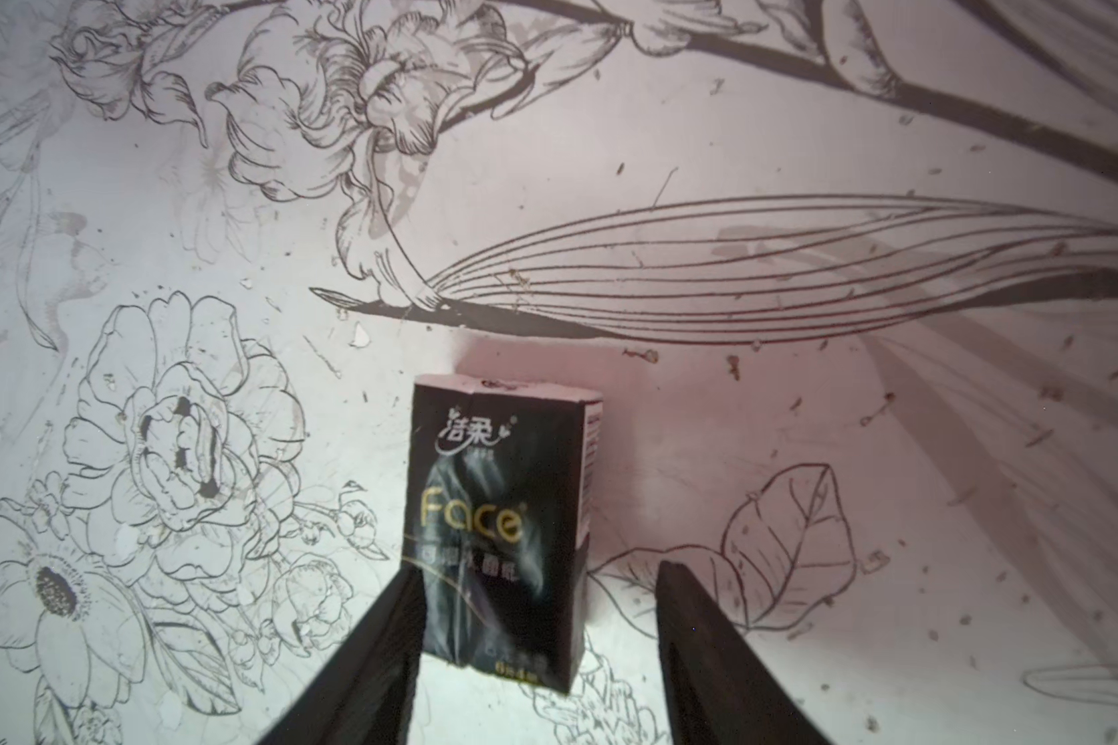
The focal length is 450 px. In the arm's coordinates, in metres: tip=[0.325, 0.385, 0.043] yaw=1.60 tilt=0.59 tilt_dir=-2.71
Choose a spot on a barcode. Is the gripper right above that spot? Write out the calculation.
Barcode: pixel (594, 408)
Where the gripper would land: (550, 579)
Error right in the picture ~ 0.008 m
Error up in the picture ~ 0.036 m
Picture right, in the arm's axes = (cos(yaw), sin(yaw)) = (cos(1.60), sin(1.60)) = (-0.029, 1.000)
Picture up, in the arm's axes = (-sin(yaw), cos(yaw)) = (-1.000, -0.029)
Move = error right * picture right + error up * picture up = 0.008 * (-0.029, 1.000) + 0.036 * (-1.000, -0.029) = (-0.036, 0.007) m
Target = tip + move = (0.325, 0.385) + (-0.036, 0.007) = (0.289, 0.392) m
Length of the move = sqrt((-0.036)**2 + 0.007**2) = 0.037 m
Lined up (within 0.02 m)? 0.037 >= 0.02, so no
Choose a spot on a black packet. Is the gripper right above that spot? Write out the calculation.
Black packet: pixel (501, 439)
Where the gripper would land: (550, 579)
Error right in the picture ~ -0.012 m
Error up in the picture ~ 0.029 m
Picture right, in the arm's axes = (cos(yaw), sin(yaw)) = (cos(1.60), sin(1.60)) = (-0.029, 1.000)
Picture up, in the arm's axes = (-sin(yaw), cos(yaw)) = (-1.000, -0.029)
Move = error right * picture right + error up * picture up = -0.012 * (-0.029, 1.000) + 0.029 * (-1.000, -0.029) = (-0.029, -0.013) m
Target = tip + move = (0.325, 0.385) + (-0.029, -0.013) = (0.296, 0.372) m
Length of the move = sqrt((-0.029)**2 + (-0.013)**2) = 0.032 m
Lined up (within 0.02 m)? 0.032 >= 0.02, so no
